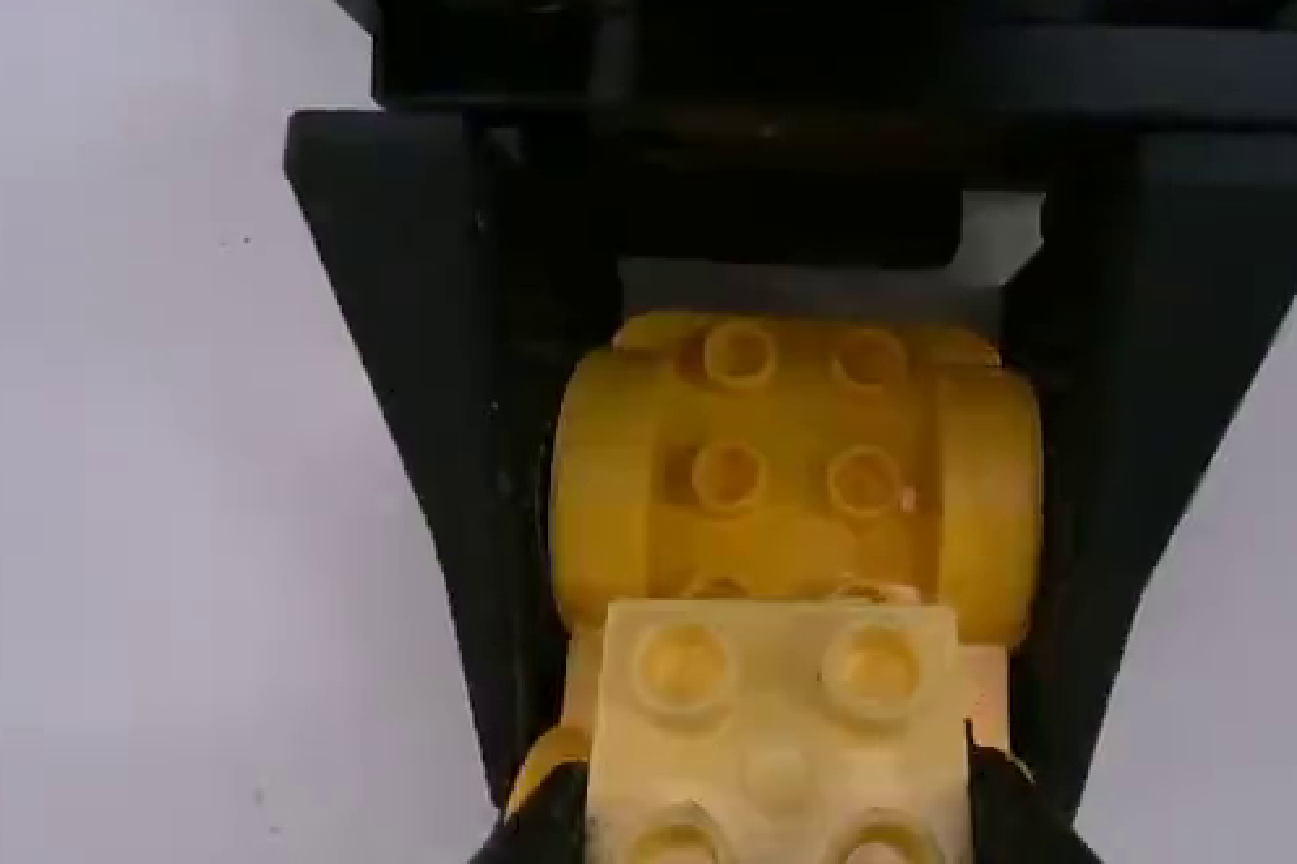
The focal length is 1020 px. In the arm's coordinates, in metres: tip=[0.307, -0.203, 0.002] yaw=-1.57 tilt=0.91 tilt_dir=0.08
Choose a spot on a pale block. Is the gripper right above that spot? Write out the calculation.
Pale block: at (778, 706)
Where the gripper would land: (781, 810)
Gap right in the picture ≈ 0.001 m
Gap up in the picture ≈ 0.008 m
Picture right, in the arm's axes = (cos(yaw), sin(yaw)) = (cos(-1.57), sin(-1.57)) = (0.001, -1.000)
Picture up, in the arm's axes = (-sin(yaw), cos(yaw)) = (1.000, 0.001)
Move = gap right * picture right + gap up * picture up = 0.001 * (0.001, -1.000) + 0.008 * (1.000, 0.001) = (0.008, -0.001) m
Target = tip + move = (0.307, -0.203) + (0.008, -0.001) = (0.315, -0.204) m
Distance to move = sqrt(0.008^2 + (-0.001)^2) = 0.008 m
Lined up (within 0.02 m)? 0.008 < 0.02, so yes
